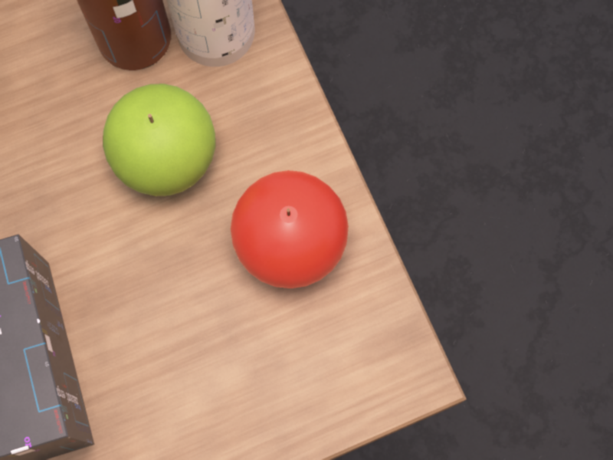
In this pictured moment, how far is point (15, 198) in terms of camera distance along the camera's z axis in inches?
27.94

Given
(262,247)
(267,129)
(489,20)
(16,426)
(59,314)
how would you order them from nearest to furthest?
(16,426) → (262,247) → (59,314) → (267,129) → (489,20)

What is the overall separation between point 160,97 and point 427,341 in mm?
236

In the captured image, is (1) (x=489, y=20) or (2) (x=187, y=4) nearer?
(2) (x=187, y=4)

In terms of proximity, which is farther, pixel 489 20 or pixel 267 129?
pixel 489 20

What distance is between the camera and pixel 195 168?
26.23 inches

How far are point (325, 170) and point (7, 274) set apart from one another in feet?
0.74

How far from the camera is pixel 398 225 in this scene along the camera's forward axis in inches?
58.54

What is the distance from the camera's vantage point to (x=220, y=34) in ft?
2.26

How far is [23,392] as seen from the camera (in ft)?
1.96

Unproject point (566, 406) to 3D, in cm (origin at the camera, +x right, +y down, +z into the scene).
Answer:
(35.8, 24.3, 141.9)

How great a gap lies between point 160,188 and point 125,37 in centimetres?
10.3

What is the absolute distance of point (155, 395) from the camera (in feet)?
2.21

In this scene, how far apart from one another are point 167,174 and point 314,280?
11.6 cm

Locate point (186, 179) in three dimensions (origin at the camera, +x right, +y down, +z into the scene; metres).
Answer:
(-0.078, -0.033, 0.669)

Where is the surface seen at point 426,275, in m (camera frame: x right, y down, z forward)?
(0.171, 0.065, 1.468)

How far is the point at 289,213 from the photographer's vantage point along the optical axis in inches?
24.69

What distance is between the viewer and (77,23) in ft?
2.44

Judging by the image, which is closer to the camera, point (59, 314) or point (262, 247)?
point (262, 247)

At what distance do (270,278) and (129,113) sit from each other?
0.14 metres

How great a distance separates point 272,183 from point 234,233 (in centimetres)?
4.0

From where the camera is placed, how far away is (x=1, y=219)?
706mm

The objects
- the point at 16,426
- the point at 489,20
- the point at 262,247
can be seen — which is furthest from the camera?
the point at 489,20
